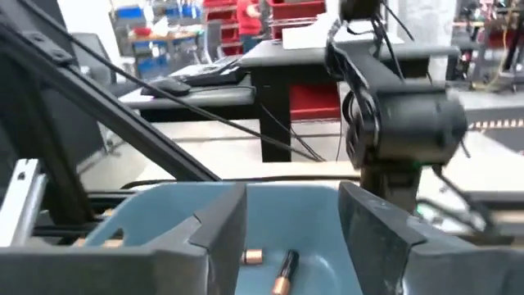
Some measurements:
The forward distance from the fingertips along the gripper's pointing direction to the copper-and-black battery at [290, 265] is 9.7 cm.
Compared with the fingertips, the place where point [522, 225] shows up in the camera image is lower.
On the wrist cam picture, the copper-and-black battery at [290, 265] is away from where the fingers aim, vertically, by 13.2 cm down.
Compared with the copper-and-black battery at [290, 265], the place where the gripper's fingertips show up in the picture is higher.
